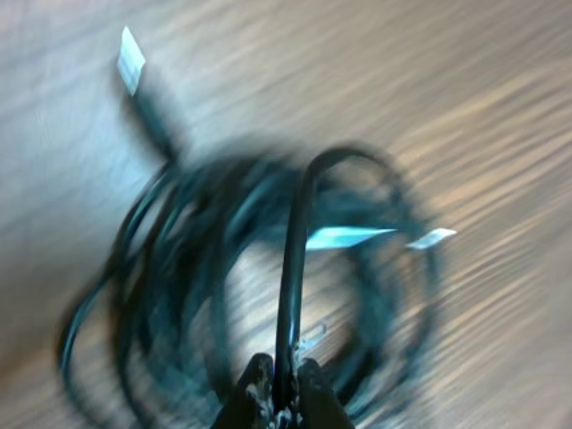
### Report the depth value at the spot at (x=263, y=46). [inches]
Its depth is about 6.8 in.

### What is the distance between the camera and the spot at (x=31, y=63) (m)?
The depth is 0.144 m.

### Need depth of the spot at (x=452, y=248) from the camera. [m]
The depth is 0.200 m.

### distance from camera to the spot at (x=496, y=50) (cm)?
Somewhere near 21.9 cm.

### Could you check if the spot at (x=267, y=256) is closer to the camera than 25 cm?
yes

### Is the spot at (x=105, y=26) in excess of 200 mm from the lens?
no

